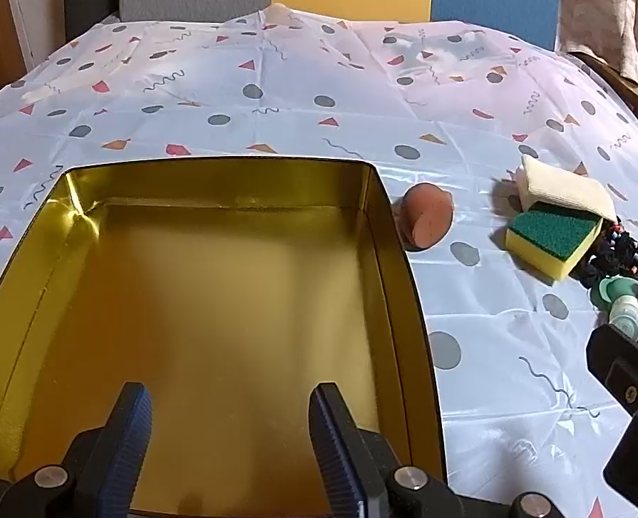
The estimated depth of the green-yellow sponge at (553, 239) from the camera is 36 centimetres.
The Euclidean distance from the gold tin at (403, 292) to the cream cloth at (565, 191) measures 24 centimetres.
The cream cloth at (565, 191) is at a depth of 39 centimetres.
